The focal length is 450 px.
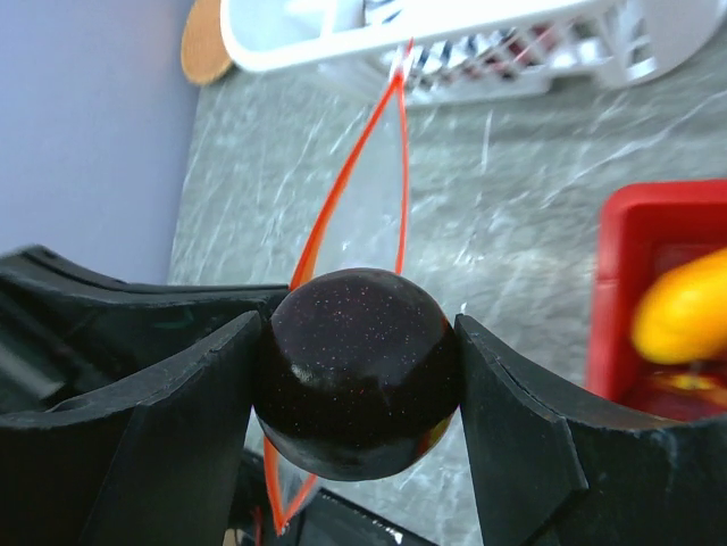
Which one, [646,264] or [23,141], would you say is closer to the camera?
[646,264]

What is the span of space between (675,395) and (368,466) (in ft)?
0.724

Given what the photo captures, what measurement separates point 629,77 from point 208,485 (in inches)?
14.23

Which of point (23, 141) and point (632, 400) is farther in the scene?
point (23, 141)

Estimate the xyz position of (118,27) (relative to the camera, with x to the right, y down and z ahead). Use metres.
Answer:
(-0.378, -0.362, 0.659)

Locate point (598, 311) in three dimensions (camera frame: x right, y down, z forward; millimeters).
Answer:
(136, 24, 268)

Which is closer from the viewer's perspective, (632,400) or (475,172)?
(632,400)

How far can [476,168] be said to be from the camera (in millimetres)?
413

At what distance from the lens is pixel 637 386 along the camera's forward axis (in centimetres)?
27.6

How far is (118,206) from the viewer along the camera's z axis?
0.670m

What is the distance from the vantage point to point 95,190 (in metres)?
0.644

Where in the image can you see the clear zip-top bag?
[369, 215]

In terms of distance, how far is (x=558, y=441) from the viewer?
6.4 centimetres

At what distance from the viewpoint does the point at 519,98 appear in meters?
0.397

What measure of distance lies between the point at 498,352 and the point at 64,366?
162 mm

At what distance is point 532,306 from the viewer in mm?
368

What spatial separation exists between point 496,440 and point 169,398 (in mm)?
67

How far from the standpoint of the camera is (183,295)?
0.198m
